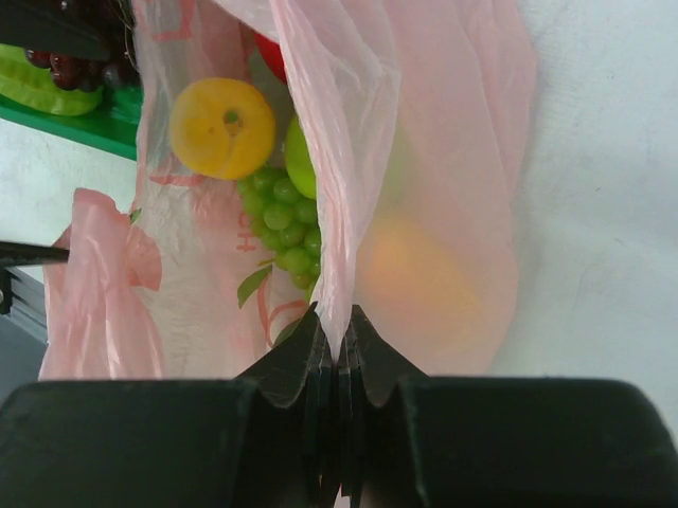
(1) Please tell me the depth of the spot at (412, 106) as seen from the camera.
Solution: 27.9 centimetres
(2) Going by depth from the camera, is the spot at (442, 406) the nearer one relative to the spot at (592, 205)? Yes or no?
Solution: yes
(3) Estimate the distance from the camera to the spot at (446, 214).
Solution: 28.9 centimetres
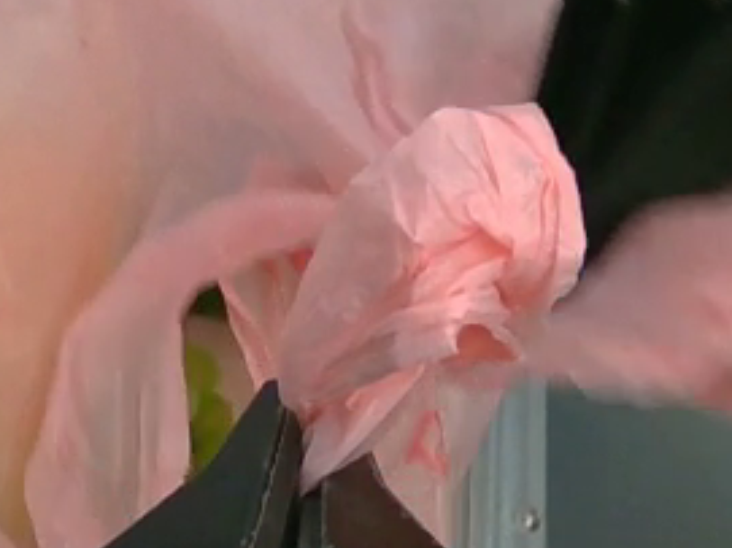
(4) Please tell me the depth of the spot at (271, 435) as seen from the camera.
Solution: 12.0 centimetres
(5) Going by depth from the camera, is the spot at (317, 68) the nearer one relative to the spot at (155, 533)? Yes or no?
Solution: no
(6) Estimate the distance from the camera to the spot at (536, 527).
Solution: 44.2 centimetres
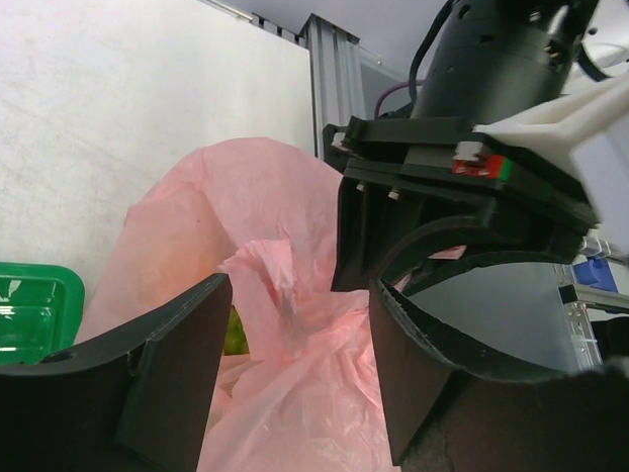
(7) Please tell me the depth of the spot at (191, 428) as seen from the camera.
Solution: 10.6 centimetres
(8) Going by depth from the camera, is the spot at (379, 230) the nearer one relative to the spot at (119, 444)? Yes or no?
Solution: no
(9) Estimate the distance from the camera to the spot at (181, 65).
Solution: 45.4 centimetres
